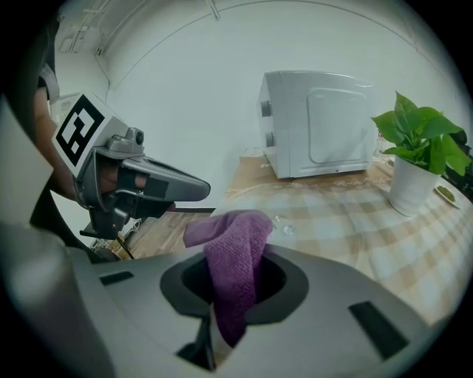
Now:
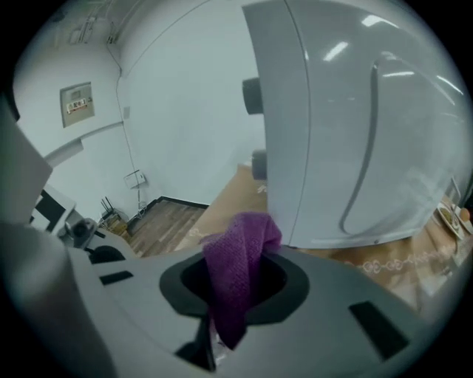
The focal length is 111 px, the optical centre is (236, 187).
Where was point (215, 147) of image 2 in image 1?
[210, 151]
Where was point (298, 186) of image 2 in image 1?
[287, 140]
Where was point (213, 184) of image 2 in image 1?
hidden
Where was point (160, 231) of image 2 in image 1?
[160, 239]
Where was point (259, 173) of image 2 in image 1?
[269, 141]
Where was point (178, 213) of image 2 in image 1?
[175, 221]
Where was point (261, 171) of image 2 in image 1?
[270, 140]
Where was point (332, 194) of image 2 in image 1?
[300, 142]
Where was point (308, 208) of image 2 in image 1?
[293, 149]
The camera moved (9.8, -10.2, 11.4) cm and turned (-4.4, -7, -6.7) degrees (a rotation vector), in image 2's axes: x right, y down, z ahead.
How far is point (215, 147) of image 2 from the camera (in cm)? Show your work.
Same point in image 1: (210, 151)
Lens distortion: small
Without the rotation = (210, 151) rotated by (4.4, 7, 6.7) degrees = (228, 140)
Shift in x = 228 − 215 = 13 px
Pixels from centre = 228 − 236 = -8 px
Depth = (focal length × move right − pixels from centre × move ahead) ÷ shift = (111 × 9.8 − (-8) × 11.4) ÷ 13 = (1087.8 − (-91.2)) ÷ 13 = 1179 ÷ 13 = 90.7 cm
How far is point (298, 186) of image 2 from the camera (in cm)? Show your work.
Same point in image 1: (287, 140)
Lens distortion: too large to triangulate
Depth ≈ 8.0 cm
